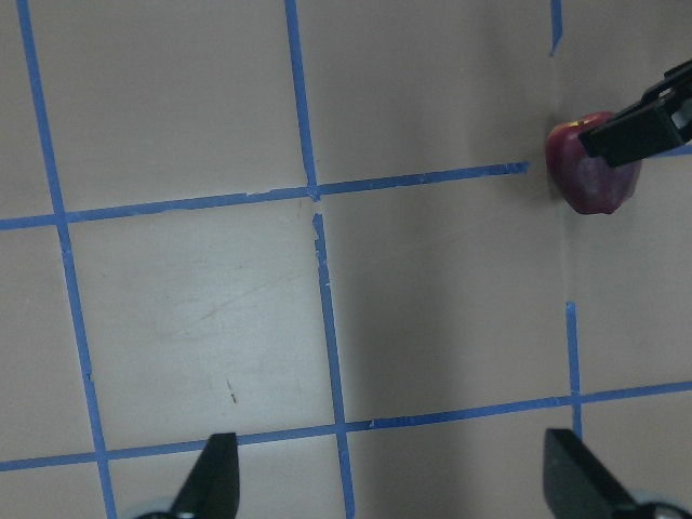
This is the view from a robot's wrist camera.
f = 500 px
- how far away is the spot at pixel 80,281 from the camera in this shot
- Its depth is about 0.478 meters.
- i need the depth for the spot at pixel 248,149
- About 0.468 meters.
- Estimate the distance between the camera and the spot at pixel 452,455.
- Roughly 0.512 meters.
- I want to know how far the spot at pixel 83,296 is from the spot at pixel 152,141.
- Just about 0.163 meters.
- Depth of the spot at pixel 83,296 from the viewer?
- I'd say 0.480 meters.
